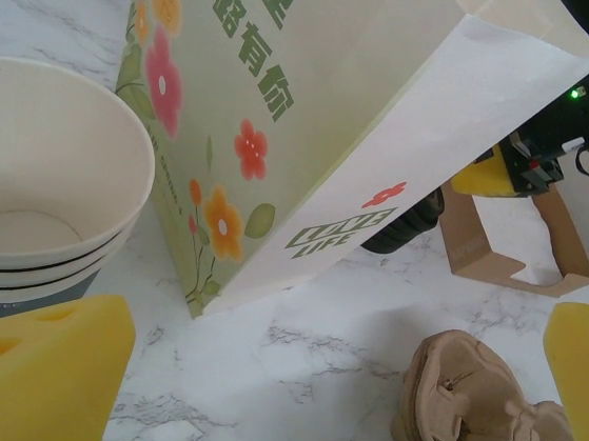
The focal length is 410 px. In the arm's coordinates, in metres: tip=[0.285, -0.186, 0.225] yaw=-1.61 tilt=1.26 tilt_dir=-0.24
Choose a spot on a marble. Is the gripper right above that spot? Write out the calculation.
Marble: at (300, 366)
Going straight down, the gripper lands at: (140, 438)
Offset right in the image: about 0.101 m
Offset up in the image: about 0.057 m
Image right, in the arm's axes = (cos(yaw), sin(yaw)) = (cos(-1.61), sin(-1.61)) = (-0.039, -0.999)
Image up, in the arm's axes = (-sin(yaw), cos(yaw)) = (0.999, -0.039)
Move = offset right * image right + offset up * image up = 0.101 * (-0.039, -0.999) + 0.057 * (0.999, -0.039) = (0.053, -0.103) m
New position = tip + move = (0.285, -0.186) + (0.053, -0.103) = (0.338, -0.289) m
Distance to move = sqrt(0.053^2 + (-0.103)^2) = 0.116 m
Lined up (within 0.02 m)? 0.116 >= 0.02, so no
